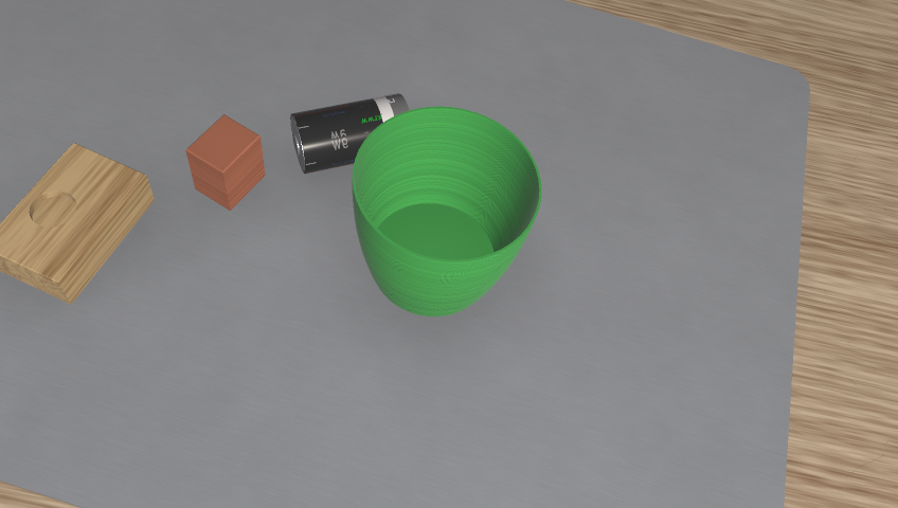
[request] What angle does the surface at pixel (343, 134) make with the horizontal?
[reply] about 38°
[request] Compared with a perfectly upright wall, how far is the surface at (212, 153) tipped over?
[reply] about 90°
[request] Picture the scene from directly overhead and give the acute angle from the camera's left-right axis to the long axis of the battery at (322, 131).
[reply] about 20°
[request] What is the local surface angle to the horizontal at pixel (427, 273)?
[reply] about 87°
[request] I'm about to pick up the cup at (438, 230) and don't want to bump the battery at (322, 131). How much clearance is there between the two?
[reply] about 2.7 centimeters
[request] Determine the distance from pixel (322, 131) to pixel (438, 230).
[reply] about 8.0 centimeters
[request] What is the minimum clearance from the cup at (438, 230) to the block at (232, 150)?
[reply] about 6.4 centimeters
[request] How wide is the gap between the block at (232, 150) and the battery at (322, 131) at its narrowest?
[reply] about 1.8 centimeters
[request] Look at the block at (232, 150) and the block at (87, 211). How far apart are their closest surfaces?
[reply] about 2.1 centimeters
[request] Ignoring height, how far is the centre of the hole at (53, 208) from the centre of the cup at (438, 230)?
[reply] about 18.7 centimeters
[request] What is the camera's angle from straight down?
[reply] about 32°
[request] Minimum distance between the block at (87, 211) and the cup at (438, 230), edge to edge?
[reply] about 11.1 centimeters
